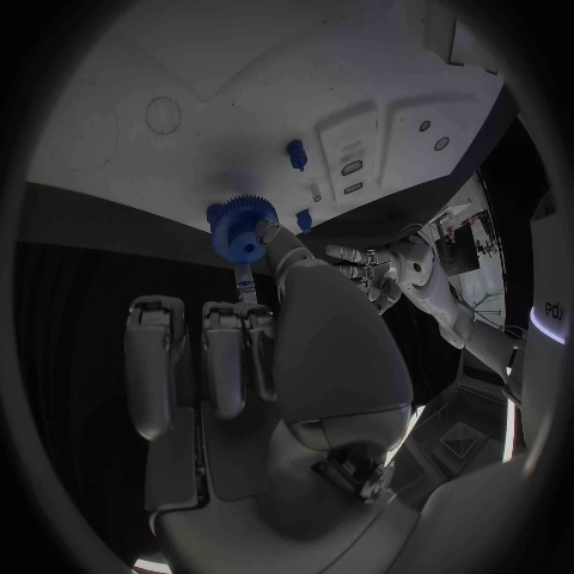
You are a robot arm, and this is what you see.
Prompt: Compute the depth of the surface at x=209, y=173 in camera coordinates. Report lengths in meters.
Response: Estimated at 0.122 meters.

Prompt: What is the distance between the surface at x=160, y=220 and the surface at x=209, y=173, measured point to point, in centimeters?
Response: Looks like 8.6 centimeters.

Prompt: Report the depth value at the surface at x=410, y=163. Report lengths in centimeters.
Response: It's roughly 14.7 centimeters from the lens.

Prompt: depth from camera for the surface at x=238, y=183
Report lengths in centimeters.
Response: The depth is 14.6 centimeters.

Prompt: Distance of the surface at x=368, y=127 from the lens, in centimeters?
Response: I'd say 10.1 centimeters.

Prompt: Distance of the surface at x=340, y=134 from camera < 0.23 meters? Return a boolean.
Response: true

